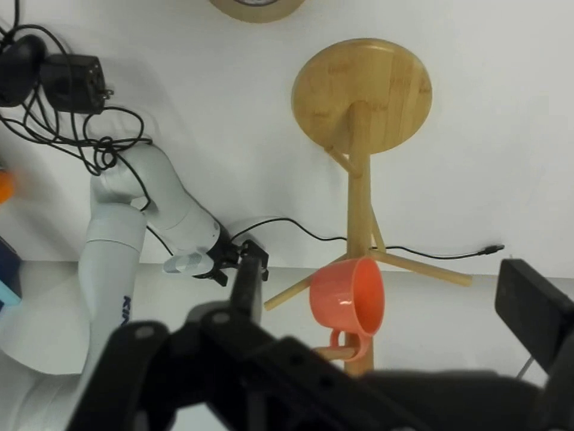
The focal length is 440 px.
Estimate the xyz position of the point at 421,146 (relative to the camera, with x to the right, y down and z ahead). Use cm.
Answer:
(18.1, -9.2, 58.9)

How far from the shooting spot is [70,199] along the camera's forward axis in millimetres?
765

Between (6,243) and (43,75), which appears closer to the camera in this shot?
(43,75)

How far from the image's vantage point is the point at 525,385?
0.309 feet

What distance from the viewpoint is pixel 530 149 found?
0.575m

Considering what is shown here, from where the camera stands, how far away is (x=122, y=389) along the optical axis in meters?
0.089

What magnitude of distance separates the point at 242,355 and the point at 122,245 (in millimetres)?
505

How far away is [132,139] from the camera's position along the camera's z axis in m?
0.609

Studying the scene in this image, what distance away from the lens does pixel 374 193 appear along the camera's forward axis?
0.680m

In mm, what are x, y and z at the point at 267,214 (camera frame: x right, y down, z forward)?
(-33, -3, 751)

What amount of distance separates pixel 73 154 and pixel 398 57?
0.466m

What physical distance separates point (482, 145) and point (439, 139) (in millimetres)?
58

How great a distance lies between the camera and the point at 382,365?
791 millimetres

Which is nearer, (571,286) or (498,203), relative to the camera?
(498,203)

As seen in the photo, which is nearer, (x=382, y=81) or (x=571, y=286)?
(x=382, y=81)

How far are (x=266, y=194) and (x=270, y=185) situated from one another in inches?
0.98

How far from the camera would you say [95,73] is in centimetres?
51.7

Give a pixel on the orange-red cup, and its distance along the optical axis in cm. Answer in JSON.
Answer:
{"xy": [334, 294], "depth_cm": 31.9}
